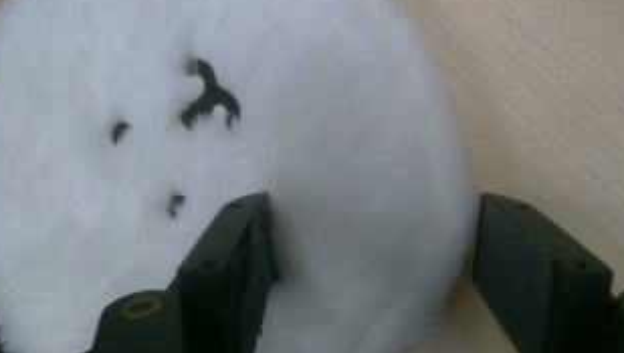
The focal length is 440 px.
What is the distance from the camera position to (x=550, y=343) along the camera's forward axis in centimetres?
6.5

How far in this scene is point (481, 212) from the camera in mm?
89

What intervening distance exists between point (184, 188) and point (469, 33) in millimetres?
85

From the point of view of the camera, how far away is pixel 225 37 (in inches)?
4.78

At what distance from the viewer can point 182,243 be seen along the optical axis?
11.8cm

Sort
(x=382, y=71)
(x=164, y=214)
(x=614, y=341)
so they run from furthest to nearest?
(x=164, y=214)
(x=382, y=71)
(x=614, y=341)

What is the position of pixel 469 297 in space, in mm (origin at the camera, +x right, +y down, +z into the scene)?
(40, 31, 109)

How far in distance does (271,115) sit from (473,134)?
0.052 m

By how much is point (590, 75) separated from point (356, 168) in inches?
2.36

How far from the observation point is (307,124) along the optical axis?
0.371ft

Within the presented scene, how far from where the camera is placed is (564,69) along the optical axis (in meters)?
0.104

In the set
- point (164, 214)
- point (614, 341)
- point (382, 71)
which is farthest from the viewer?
point (164, 214)

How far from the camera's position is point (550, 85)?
0.344 ft

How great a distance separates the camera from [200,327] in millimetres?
67

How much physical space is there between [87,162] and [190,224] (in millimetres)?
45

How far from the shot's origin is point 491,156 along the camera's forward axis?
0.110 meters

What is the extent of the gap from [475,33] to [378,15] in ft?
0.103

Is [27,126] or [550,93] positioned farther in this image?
[27,126]

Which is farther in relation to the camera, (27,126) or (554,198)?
(27,126)

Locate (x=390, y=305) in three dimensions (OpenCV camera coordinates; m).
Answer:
(0.020, 0.032, 0.107)

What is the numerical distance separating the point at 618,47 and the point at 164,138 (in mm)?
119

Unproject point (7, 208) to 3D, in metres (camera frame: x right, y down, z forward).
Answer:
(-0.097, 0.010, 0.144)

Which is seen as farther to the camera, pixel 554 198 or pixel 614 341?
pixel 554 198
